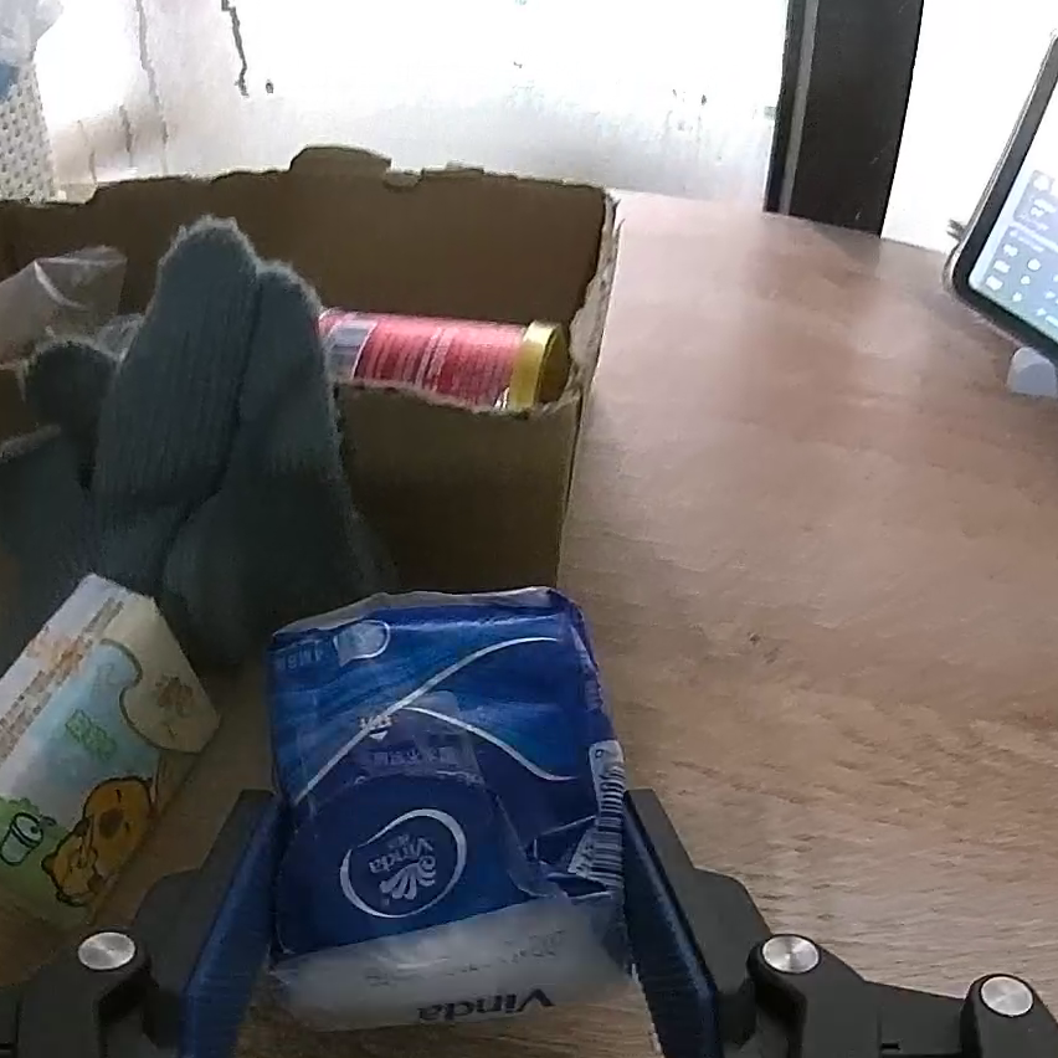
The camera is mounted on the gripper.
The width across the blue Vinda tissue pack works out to 5.0 centimeters.
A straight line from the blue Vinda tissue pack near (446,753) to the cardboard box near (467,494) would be 6.6 centimeters long.
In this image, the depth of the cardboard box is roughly 16.2 centimeters.
